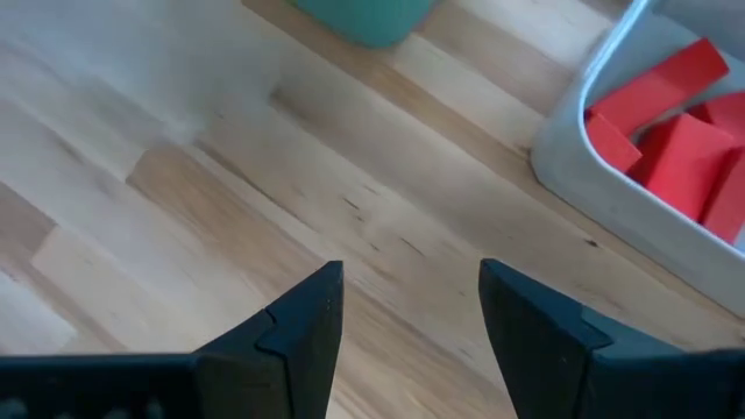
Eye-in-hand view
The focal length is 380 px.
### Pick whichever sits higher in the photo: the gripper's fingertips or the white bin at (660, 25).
The white bin at (660, 25).

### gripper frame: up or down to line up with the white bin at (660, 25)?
Up.

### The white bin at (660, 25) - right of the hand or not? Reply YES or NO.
YES.

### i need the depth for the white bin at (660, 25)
About 22.1 cm.

